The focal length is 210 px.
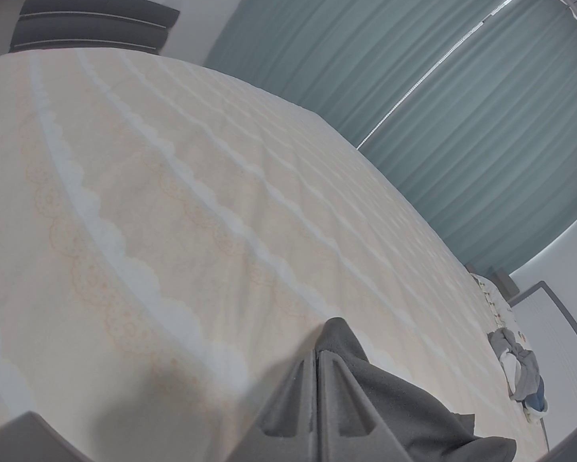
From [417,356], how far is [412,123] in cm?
153.7

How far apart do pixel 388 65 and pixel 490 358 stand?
5.534ft

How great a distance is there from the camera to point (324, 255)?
192 millimetres

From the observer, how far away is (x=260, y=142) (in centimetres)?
28.7

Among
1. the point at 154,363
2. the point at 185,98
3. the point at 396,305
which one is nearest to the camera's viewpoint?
the point at 154,363

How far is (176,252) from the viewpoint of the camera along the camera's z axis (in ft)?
0.356

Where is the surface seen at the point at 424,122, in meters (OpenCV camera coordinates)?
(0.909, -0.772, 1.157)

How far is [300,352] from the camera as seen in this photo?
10.8 cm

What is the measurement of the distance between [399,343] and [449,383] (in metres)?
0.111

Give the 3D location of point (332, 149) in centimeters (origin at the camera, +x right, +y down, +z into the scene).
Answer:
(12.7, -24.6, 59.5)

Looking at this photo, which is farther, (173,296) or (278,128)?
(278,128)

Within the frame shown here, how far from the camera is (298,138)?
1.425 ft

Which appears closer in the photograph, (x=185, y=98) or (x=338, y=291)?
(x=338, y=291)

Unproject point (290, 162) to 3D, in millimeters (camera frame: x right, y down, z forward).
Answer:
(2, -103, 304)

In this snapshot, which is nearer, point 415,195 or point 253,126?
point 253,126

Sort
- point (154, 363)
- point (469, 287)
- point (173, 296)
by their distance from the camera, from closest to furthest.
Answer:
point (154, 363), point (173, 296), point (469, 287)

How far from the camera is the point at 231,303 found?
10.8cm

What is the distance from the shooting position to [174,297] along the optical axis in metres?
0.092

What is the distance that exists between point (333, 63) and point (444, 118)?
34.33 inches

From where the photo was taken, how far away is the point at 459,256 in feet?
4.469

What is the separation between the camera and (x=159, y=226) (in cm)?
11.2

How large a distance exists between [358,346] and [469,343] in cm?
37.5

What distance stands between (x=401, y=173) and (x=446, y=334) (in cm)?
138.3
